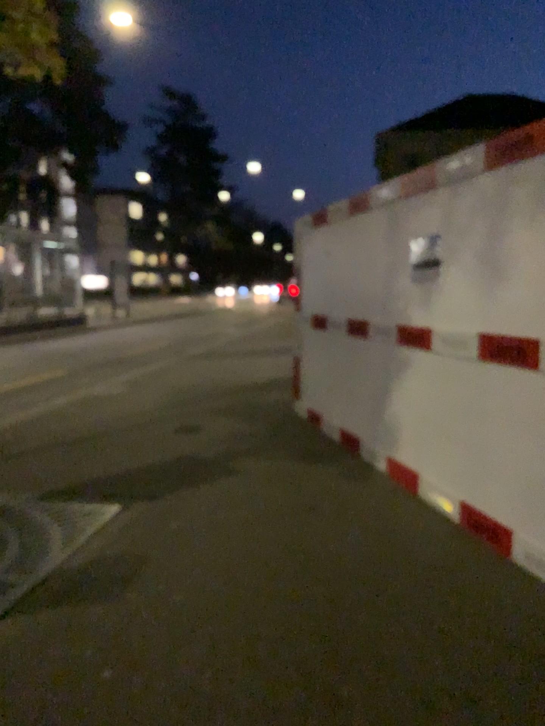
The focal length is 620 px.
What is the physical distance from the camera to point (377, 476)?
4.56 metres

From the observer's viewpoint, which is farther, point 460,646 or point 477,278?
point 477,278

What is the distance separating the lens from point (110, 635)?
8.11 feet

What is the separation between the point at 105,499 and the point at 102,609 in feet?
4.81

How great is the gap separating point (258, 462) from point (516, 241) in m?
2.69

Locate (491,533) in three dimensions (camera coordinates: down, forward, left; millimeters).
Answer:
(935, 3242, -1152)

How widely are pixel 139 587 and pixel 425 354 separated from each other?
86.9 inches

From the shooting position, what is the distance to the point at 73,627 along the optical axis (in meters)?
2.54

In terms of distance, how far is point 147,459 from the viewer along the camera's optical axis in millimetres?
4977

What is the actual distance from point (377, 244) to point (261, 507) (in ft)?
6.90

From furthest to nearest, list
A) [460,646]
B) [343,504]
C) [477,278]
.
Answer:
[343,504] → [477,278] → [460,646]

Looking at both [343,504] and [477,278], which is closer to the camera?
[477,278]

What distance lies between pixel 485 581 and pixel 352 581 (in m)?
0.61

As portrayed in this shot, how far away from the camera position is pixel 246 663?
2.27m

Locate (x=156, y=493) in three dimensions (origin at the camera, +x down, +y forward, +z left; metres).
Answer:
(0.94, 4.18, 0.78)

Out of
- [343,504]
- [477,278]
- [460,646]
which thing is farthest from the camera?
[343,504]

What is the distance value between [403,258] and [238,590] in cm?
245

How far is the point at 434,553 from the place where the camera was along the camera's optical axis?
316 cm

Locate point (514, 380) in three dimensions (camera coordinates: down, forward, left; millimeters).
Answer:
(126, 3105, -1218)

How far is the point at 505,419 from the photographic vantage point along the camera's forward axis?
3.17 meters

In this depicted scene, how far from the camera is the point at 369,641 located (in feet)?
7.84

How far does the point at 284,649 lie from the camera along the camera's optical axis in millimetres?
2352
